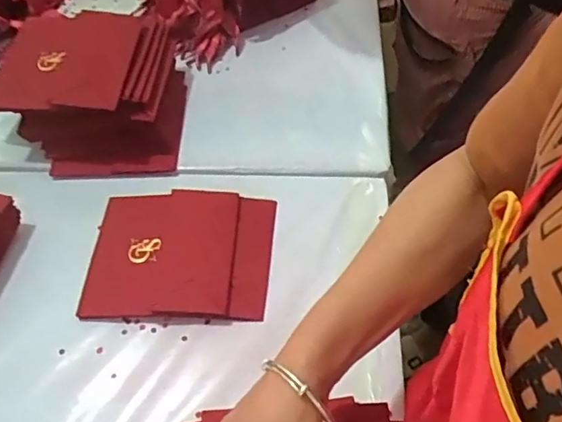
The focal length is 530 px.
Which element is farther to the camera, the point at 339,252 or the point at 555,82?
the point at 339,252

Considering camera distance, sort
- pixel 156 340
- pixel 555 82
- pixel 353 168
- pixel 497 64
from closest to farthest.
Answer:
pixel 555 82
pixel 156 340
pixel 353 168
pixel 497 64

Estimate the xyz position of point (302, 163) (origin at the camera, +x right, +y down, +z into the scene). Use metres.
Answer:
(0.024, -0.053, 0.594)

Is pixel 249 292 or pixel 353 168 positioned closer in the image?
pixel 249 292

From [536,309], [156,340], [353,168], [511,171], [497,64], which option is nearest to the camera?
[536,309]

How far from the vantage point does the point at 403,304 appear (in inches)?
12.75

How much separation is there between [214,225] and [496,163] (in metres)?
0.307

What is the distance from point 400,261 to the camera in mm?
323

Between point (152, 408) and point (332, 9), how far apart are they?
0.597 m

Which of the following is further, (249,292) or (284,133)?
(284,133)

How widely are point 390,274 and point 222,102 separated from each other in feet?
1.269

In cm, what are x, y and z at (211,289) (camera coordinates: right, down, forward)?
(-6.5, 7.4, 49.7)

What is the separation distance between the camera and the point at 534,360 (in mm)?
171

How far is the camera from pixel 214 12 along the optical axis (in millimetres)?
696

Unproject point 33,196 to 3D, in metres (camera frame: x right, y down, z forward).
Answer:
(-0.270, -0.016, 0.592)

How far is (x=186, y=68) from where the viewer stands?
701mm

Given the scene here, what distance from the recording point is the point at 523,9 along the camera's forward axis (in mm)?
666

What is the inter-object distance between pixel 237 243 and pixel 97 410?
0.195 m

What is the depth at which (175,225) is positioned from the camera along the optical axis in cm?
54.0

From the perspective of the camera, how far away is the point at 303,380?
0.936 ft

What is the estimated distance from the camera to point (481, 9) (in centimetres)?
68.9

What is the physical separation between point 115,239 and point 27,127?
16.6cm

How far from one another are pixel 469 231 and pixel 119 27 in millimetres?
512
